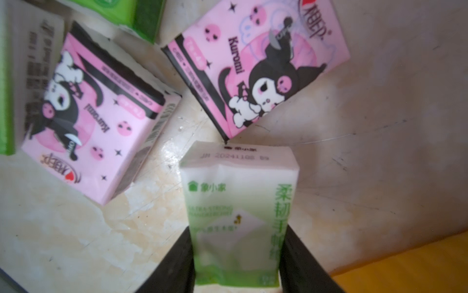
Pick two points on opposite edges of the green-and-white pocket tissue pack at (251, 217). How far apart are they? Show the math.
Physical span ≈ 4.7 cm
Opposite edges: (188, 217), (288, 217)
Span in pixels = 288 - 188 = 100 px
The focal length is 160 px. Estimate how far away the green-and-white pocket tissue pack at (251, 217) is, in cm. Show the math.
Depth = focal length × physical span / span in pixels = 160 × 4.7 / 100 = 7.5 cm
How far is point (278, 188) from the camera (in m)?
0.07
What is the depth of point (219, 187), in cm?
7.3
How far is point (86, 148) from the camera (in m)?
0.08
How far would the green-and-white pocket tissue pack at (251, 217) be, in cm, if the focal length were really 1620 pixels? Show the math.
Depth = focal length × physical span / span in pixels = 1620 × 4.7 / 100 = 76.1 cm
